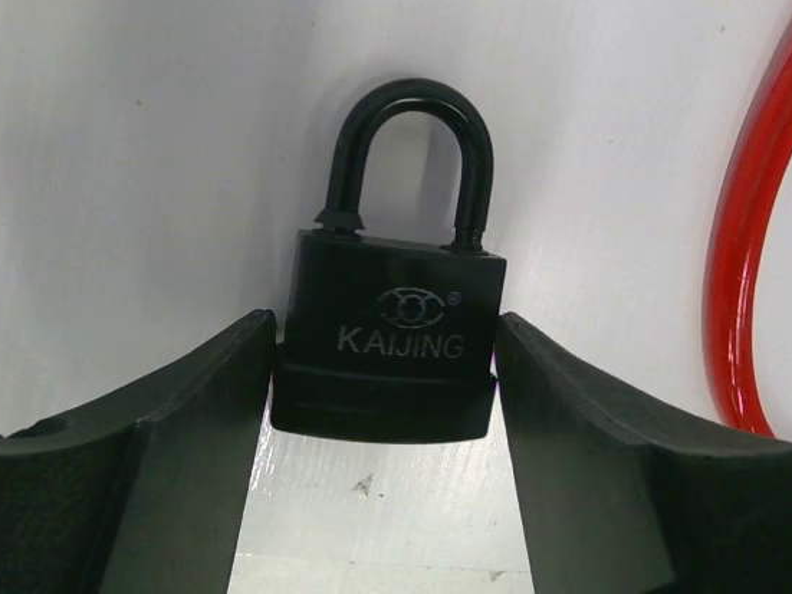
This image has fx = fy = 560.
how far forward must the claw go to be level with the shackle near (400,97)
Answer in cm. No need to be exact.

About 3 cm along the axis.

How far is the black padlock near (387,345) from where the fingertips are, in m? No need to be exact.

roughly 0.02 m

